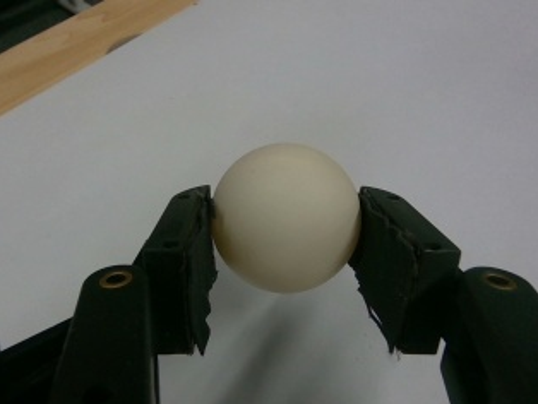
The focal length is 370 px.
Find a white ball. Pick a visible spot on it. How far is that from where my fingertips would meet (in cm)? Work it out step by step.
Where the fingertips would meet: pixel (281, 230), depth ≈ 11.4 cm
White ball: pixel (286, 221), depth ≈ 7.2 cm
Forward = object depth - fingertip depth = 7.2 - 11.4 = -4.2 cm
Right of the fingertips ≈ -0.2 cm
Down from the fingertips ≈ -0.4 cm
Distance = √(forward² + right² + down²) = √((-4.2)² + (-0.2)² + (-0.4)²) = 4.2 cm
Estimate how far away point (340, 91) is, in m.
0.212
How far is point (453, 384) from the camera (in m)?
0.069
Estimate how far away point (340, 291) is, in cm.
14.4
